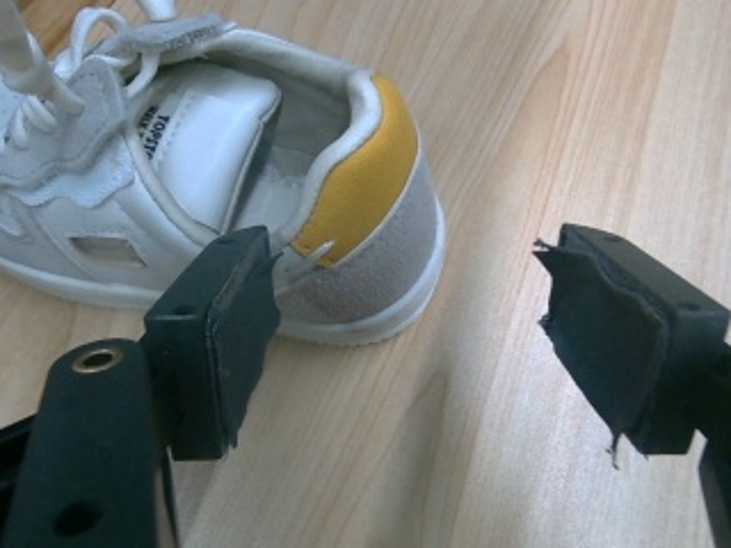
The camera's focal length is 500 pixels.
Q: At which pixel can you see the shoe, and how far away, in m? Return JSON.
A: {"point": [181, 172], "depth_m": 0.116}
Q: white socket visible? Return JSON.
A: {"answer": false}
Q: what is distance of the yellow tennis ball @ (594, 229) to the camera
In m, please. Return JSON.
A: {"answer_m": null}
